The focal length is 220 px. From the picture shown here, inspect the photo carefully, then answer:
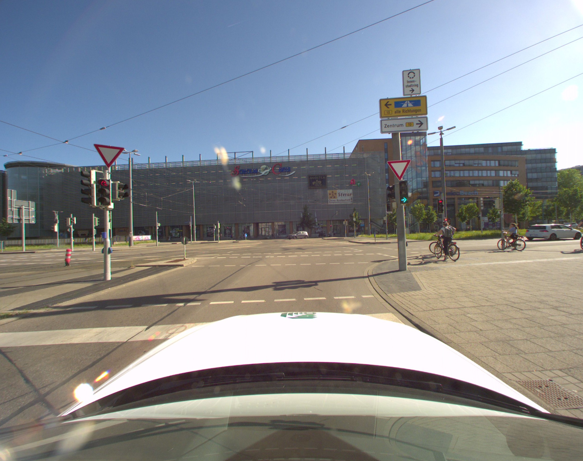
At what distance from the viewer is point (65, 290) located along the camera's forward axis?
19.0 ft

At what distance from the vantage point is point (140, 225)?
2582 inches

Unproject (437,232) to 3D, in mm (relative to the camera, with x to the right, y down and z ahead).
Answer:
(6620, 158, 10205)

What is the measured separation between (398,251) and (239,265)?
416 inches

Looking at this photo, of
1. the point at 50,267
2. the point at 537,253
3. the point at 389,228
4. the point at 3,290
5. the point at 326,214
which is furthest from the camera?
the point at 389,228

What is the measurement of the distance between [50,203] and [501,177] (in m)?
140

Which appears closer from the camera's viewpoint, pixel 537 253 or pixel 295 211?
pixel 537 253

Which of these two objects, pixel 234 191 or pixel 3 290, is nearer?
pixel 3 290

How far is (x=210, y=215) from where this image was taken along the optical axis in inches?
2539

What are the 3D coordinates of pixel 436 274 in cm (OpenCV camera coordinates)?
(438, 139, 679)

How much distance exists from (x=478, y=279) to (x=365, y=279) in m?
2.91

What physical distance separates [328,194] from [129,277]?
58037 mm

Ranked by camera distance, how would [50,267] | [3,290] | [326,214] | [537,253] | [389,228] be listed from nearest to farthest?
[3,290] → [537,253] → [50,267] → [326,214] → [389,228]

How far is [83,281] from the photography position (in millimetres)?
6833

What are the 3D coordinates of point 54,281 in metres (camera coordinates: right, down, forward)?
(-7.67, 1.65, 6.95)

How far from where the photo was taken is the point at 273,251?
15.9 metres

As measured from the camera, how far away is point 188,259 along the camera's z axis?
37.9ft

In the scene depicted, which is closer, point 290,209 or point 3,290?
point 3,290

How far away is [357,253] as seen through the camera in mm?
14029

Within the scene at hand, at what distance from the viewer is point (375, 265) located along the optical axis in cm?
917

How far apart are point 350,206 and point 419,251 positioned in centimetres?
4908

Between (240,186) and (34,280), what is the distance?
5875 centimetres

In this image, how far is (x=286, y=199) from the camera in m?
62.9
